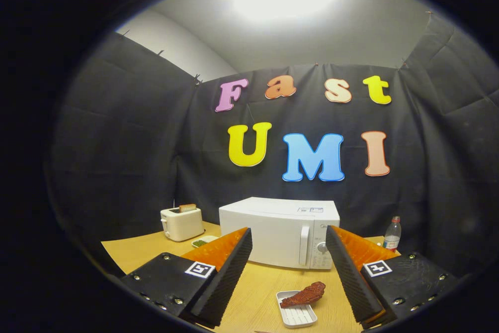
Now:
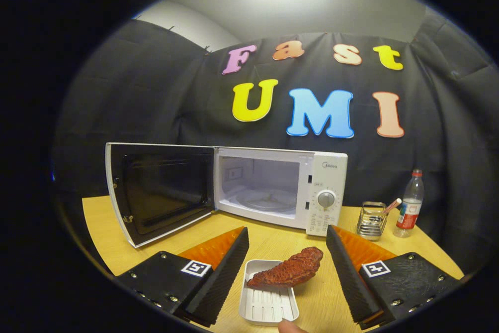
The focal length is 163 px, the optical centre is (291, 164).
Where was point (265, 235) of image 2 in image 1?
[280, 276]
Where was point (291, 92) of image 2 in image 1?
[285, 138]
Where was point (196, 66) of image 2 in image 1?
[187, 99]
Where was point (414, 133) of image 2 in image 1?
[398, 168]
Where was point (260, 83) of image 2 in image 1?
[254, 126]
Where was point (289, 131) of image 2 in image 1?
[285, 177]
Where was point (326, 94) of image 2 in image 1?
[318, 139]
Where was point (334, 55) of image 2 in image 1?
[325, 93]
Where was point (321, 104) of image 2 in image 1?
[314, 150]
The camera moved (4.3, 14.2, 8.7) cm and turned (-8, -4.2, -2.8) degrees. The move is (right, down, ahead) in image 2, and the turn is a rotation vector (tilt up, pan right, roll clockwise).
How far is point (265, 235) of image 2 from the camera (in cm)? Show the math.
In image 1: (280, 276)
Lens distortion: too large to triangulate
Depth by eye ≈ 36.2 cm
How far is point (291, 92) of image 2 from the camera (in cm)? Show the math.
In image 1: (285, 138)
Lens distortion: too large to triangulate
Depth by eye ≈ 83.6 cm
